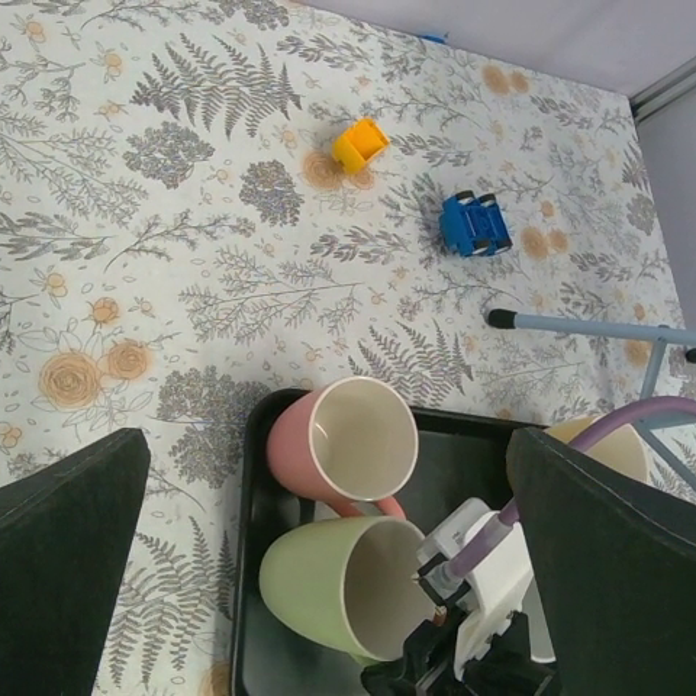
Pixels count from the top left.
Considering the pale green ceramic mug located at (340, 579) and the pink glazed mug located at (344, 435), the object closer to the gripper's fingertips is the pale green ceramic mug.
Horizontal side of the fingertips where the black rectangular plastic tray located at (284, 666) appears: left
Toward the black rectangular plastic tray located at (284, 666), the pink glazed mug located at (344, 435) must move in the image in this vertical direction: down.
